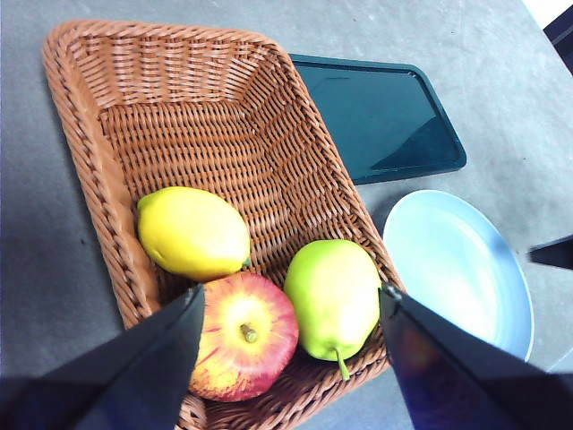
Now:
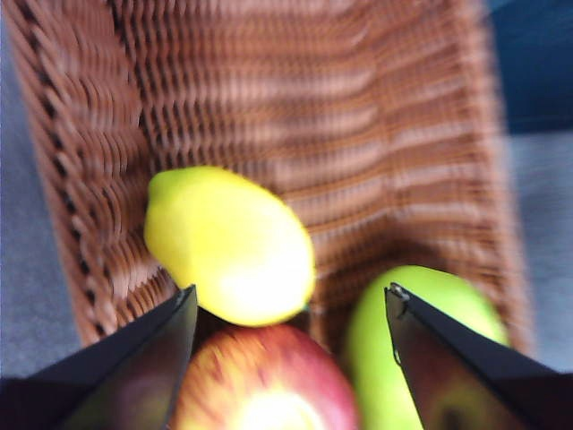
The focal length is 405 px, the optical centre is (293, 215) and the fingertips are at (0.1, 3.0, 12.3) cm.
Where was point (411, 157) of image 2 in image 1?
[301, 187]
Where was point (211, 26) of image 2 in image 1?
[162, 129]
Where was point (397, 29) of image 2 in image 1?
[274, 121]
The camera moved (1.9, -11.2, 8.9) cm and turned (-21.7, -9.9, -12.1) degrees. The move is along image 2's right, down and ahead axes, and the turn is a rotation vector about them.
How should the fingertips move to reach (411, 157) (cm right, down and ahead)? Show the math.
In image 1: (301, 187)
Lens distortion: small
With the camera's turn undone = (301, 187) rotated by (21.7, 9.9, 12.1) degrees = (401, 30)
Disparity in y = 30 − 157 = -127 px
Pixels from centre = 30 − 215 = -185 px
Depth = (focal length × move down − pixels from centre × move ahead) / disparity = (405 × (-11.2) − (-185) × 8.9) / (-127) = (-4536 − (-1646.5)) / (-127) = -2889.5 / (-127) = 22.8 cm
Right of the camera = (x − centre x) × depth / focal length = (411 − 293) × 22.8 / 405 = 6.6 cm
Down from the camera = (y − centre y) × depth / focal length = (157 − 215) × 22.8 / 405 = -3.3 cm
Offset = (right, down, depth) − fingertips = (6.6, -3.3, 22.8) − (0.1, 3.0, 12.3) = (6.5, -6.3, 10.5) cm
Between the fingers? no
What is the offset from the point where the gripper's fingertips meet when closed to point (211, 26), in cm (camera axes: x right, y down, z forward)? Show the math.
In image 1: (162, 129)
Lens distortion: small
With the camera's turn undone = (162, 129) rotated by (21.7, 9.9, 12.1) degrees = (261, -70)
Disparity in y = -70 − 26 = -96 px
Pixels from centre = -70 − 215 = -285 px
Depth = (focal length × move down − pixels from centre × move ahead) / disparity = (405 × (-11.2) − (-285) × 8.9) / (-96) = (-4536 − (-2536.5)) / (-96) = -1999.5 / (-96) = 20.8 cm
Right of the camera ≈ -4.1 cm
Down from the camera ≈ -9.6 cm
Offset = (right, down, depth) − fingertips = (-4.1, -9.6, 20.8) − (0.1, 3.0, 12.3) = (-4.2, -12.6, 8.5) cm
Between the fingers? no
